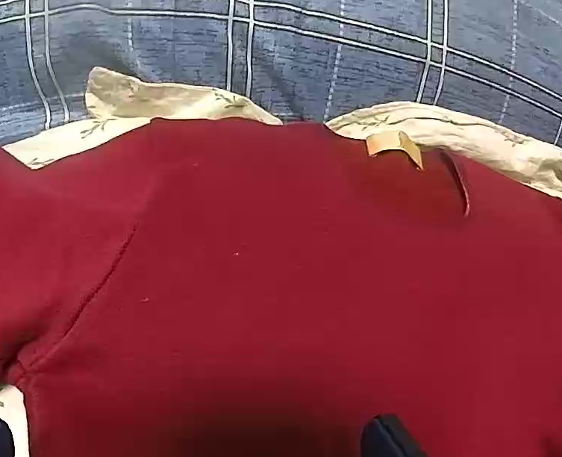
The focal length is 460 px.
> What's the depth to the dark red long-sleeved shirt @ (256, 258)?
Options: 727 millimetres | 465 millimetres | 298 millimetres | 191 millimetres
191 millimetres
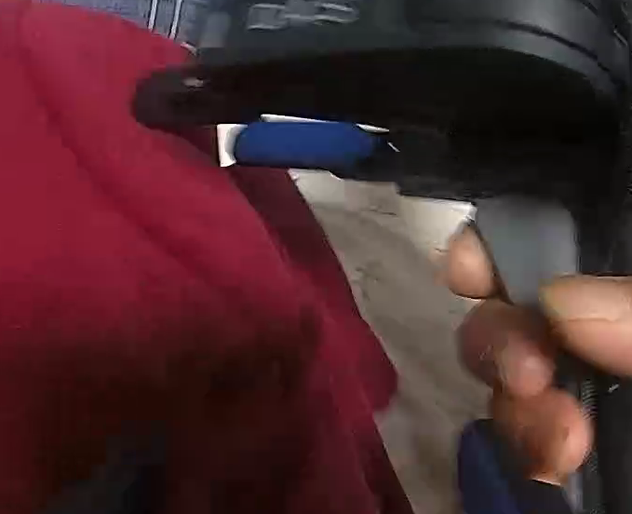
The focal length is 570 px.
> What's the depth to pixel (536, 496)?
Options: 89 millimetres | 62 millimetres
89 millimetres
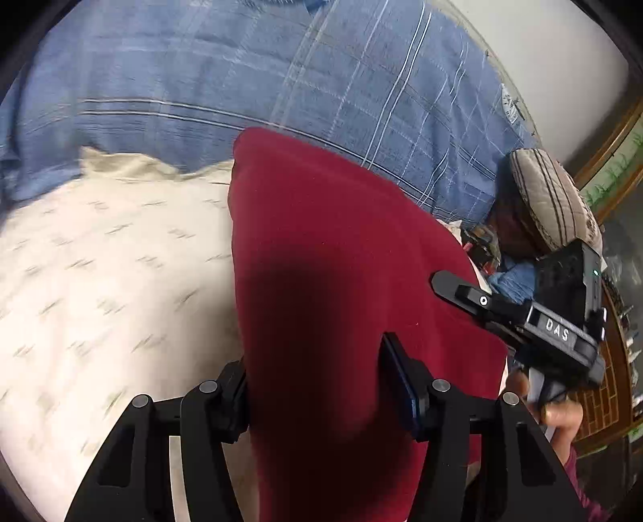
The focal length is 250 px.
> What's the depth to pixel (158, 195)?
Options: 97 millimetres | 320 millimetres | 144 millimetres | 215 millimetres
215 millimetres
